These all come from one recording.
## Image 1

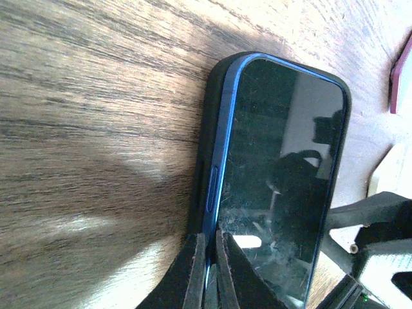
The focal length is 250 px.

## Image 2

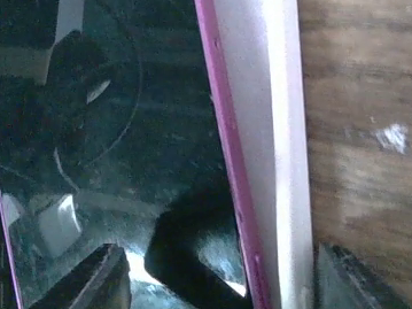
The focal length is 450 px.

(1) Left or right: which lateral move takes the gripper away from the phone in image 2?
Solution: Right
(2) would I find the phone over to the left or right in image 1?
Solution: Right
